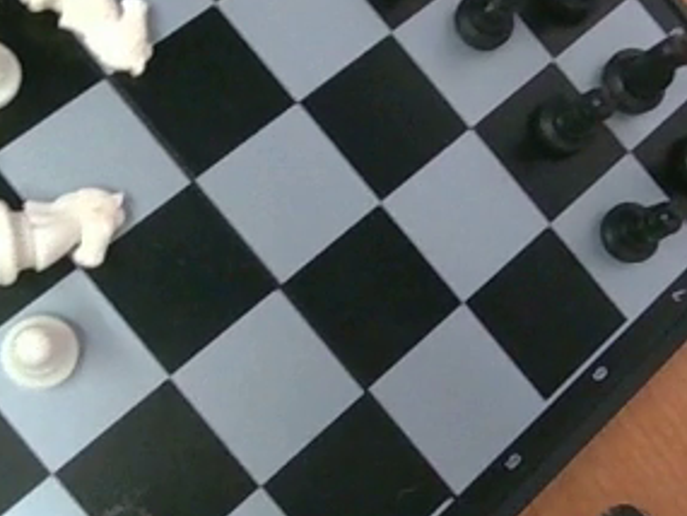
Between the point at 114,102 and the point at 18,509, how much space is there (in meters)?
0.092

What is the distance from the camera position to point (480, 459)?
225 millimetres

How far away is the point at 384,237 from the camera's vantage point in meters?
0.229

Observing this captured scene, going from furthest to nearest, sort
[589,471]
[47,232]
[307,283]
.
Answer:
1. [589,471]
2. [307,283]
3. [47,232]

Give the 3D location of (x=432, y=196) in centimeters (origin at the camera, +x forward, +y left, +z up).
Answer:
(23.3, -2.2, 1.5)

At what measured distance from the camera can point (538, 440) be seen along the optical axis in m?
0.230

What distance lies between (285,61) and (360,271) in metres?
0.055

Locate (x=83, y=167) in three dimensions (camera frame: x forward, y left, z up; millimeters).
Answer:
(215, 59, 21)

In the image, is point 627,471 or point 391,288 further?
point 627,471

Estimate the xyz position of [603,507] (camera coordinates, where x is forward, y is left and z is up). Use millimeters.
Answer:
(247, -68, -65)

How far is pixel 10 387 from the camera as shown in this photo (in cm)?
20.4

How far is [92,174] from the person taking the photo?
0.707 ft

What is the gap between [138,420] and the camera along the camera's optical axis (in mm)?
209

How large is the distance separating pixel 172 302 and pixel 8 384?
0.039 metres

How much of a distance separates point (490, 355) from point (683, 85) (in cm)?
9.5

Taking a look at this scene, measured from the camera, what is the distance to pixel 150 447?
0.208 metres

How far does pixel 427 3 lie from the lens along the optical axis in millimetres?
242

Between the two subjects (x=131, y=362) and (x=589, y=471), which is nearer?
(x=131, y=362)

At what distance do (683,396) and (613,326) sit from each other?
0.037 metres

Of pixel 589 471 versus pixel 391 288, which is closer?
pixel 391 288

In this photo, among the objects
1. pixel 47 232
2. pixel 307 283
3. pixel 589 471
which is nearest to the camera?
pixel 47 232

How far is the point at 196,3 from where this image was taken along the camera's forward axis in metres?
0.228

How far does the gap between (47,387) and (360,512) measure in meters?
0.075
